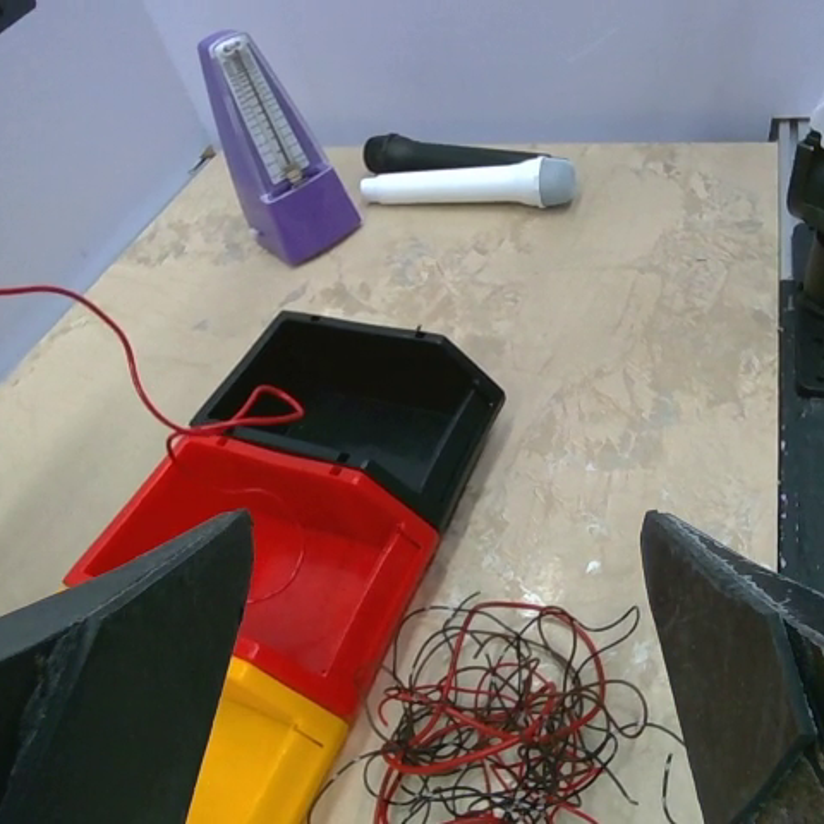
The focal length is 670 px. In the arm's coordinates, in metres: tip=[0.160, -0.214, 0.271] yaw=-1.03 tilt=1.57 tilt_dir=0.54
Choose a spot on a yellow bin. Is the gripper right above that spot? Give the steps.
Yellow bin: pixel (254, 742)
Spot straight below the gripper: (552, 799)
Offset right in the picture ≈ -0.168 m
Offset up in the picture ≈ 0.037 m
Picture right, in the arm's axes = (cos(yaw), sin(yaw)) = (cos(-1.03), sin(-1.03)) = (0.515, -0.857)
Picture up, in the arm's axes = (-sin(yaw), cos(yaw)) = (0.857, 0.515)
Move = offset right × picture right + offset up × picture up = -0.168 × (0.515, -0.857) + 0.037 × (0.857, 0.515) = (-0.055, 0.163) m
New position = tip + move = (0.160, -0.214) + (-0.055, 0.163) = (0.105, -0.051) m
Length of the move = √((-0.055)² + 0.163²) = 0.172 m
Lined up (within 0.02 m)? 0.172 ≥ 0.02, so no
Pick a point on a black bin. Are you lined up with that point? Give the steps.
Black bin: pixel (399, 407)
Spot straight below the gripper: (552, 799)
Offset right in the picture ≈ -0.101 m
Offset up in the picture ≈ 0.283 m
Picture right, in the arm's axes = (cos(yaw), sin(yaw)) = (cos(-1.03), sin(-1.03)) = (0.515, -0.857)
Picture up, in the arm's axes = (-sin(yaw), cos(yaw)) = (0.857, 0.515)
Move = offset right × picture right + offset up × picture up = -0.101 × (0.515, -0.857) + 0.283 × (0.857, 0.515) = (0.191, 0.232) m
New position = tip + move = (0.160, -0.214) + (0.191, 0.232) = (0.351, 0.018) m
Length of the move = √(0.191² + 0.232²) = 0.301 m
Lined up (within 0.02 m)? 0.301 ≥ 0.02, so no
